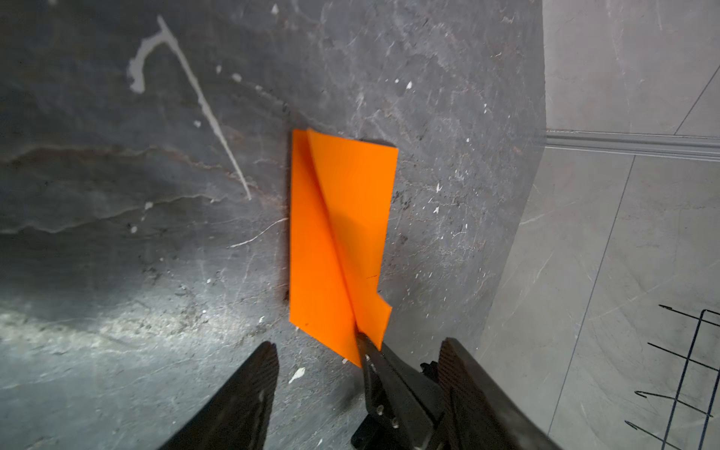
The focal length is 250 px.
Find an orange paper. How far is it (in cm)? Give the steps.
Position in the image: (343, 171)
Endpoints: (336, 352), (345, 139)
Apparent size = √((345 − 336)² + (352 − 139)²) = 213 px
Physical size ≈ 15.3 cm
Depth = focal length × physical size / apparent size = 250 × 15.3 / 213 = 18.0 cm
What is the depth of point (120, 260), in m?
0.09
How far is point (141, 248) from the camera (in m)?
0.10
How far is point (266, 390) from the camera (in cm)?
8.0
